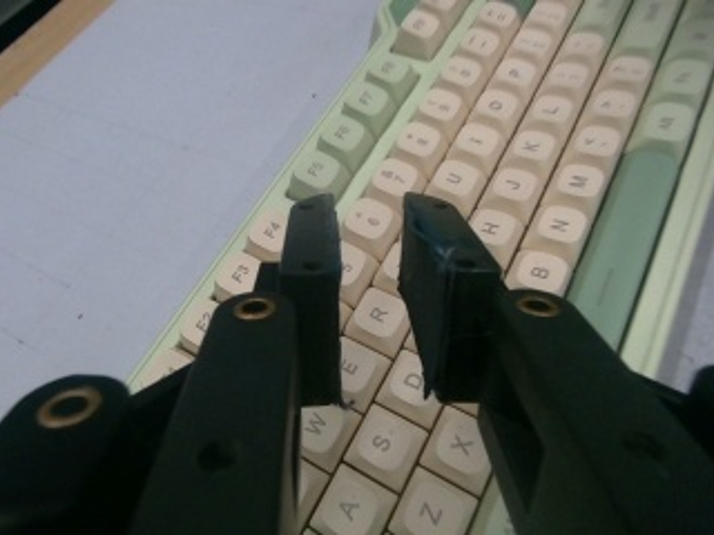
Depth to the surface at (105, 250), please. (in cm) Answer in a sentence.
From the lens, the surface at (105, 250) is about 22.5 cm away.
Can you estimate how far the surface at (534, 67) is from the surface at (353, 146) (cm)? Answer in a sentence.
A straight line from the surface at (353, 146) to the surface at (534, 67) would be 7.9 cm long.
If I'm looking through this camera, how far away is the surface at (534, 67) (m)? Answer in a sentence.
From where the picture was taken, the surface at (534, 67) is about 0.191 m away.
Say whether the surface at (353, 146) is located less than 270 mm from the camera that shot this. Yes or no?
Yes
